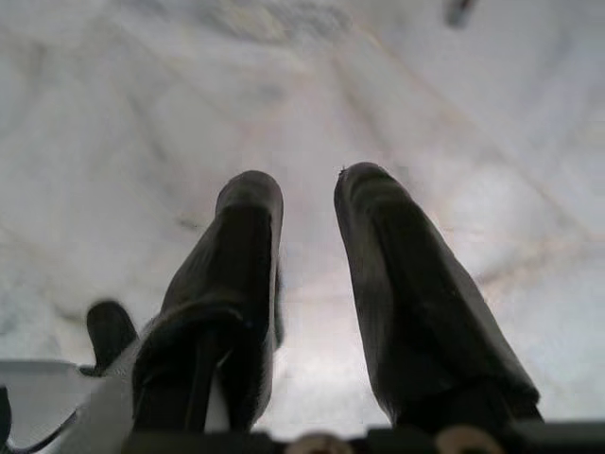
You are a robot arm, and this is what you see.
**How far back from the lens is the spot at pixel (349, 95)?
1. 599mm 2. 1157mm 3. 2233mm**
1

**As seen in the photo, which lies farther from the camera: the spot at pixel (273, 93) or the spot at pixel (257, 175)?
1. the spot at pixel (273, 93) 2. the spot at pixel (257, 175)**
1

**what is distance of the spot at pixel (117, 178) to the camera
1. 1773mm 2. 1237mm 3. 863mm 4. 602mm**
4

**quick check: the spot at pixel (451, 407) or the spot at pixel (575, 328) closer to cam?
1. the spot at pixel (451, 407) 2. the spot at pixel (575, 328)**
1

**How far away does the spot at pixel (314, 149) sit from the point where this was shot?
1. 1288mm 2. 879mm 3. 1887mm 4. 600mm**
4

